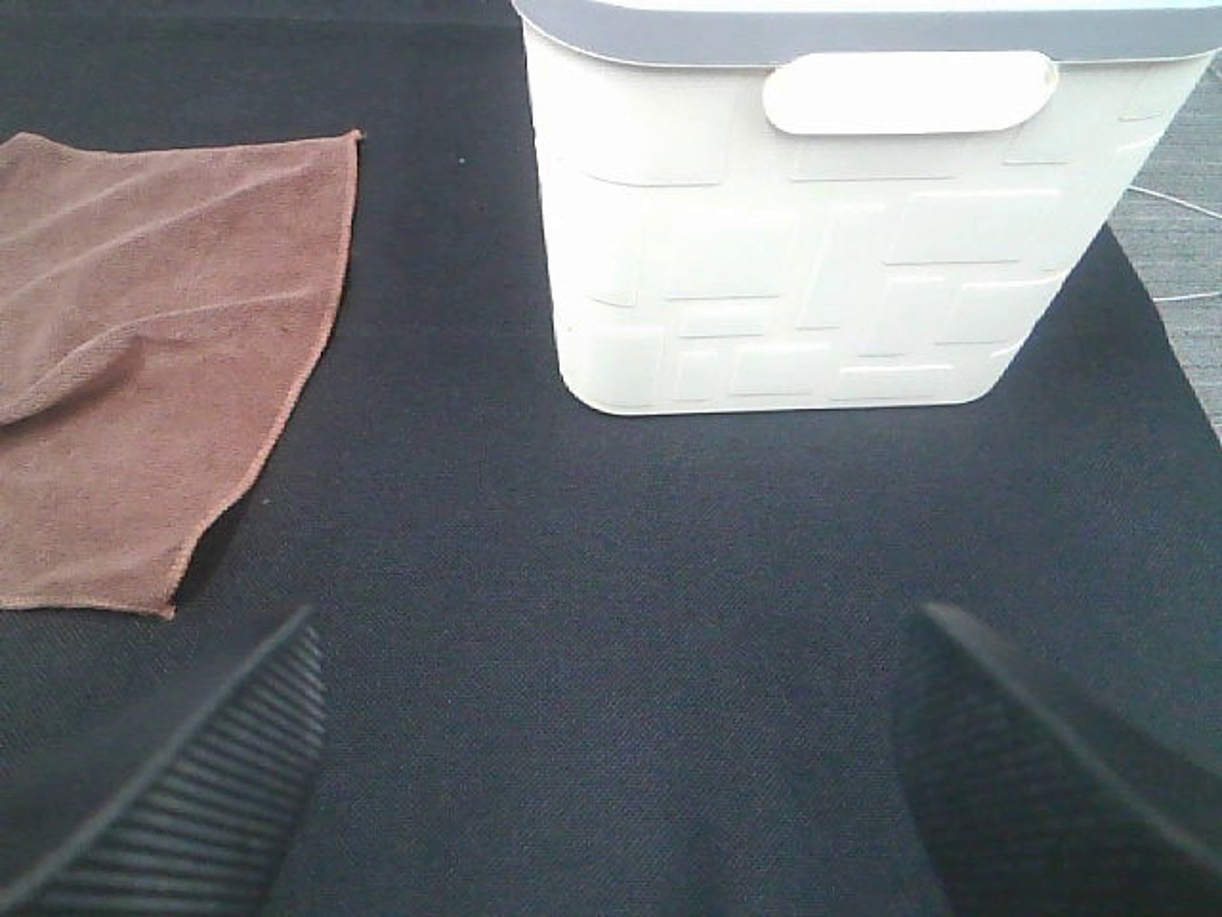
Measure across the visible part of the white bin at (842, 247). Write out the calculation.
Real size ≈ 21.4 cm
Opposite edges: (543, 208), (1114, 208)
Size in pixels = 1114 − 543 = 571 px
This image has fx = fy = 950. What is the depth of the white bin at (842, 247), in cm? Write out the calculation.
Distance from the camera = focal length × real size ÷ size in pixels = 950 × 21.4 ÷ 571 = 35.6 cm
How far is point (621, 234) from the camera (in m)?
0.35
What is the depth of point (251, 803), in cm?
9.1
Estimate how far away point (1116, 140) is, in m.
0.33
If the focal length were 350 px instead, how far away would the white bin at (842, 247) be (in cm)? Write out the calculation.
Distance from the camera = focal length × real size ÷ size in pixels = 350 × 21.4 ÷ 571 = 13.1 cm
